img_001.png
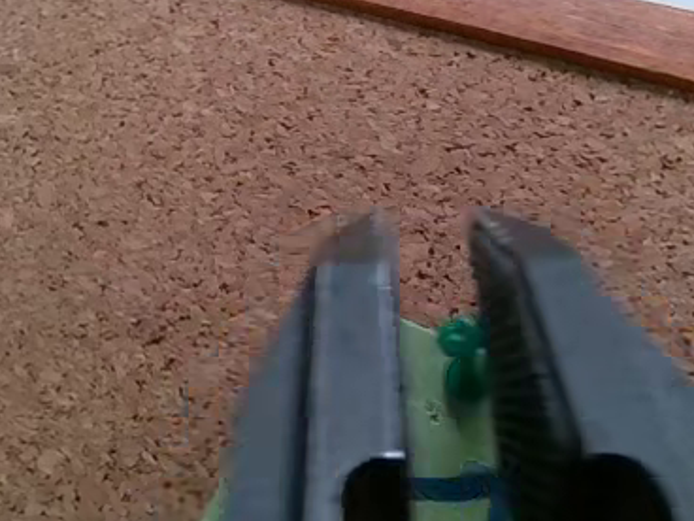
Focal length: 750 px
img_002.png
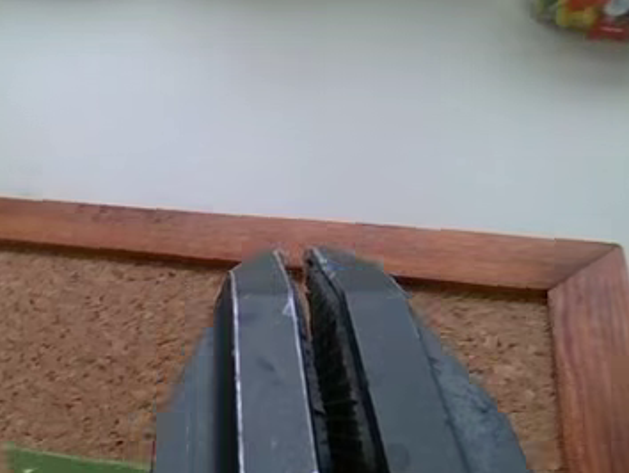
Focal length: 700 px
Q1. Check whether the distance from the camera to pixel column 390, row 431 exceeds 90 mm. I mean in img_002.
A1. no

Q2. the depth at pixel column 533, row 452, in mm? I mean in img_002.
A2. 148 mm

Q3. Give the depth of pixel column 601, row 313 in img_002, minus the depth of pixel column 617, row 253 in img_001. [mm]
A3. 52 mm

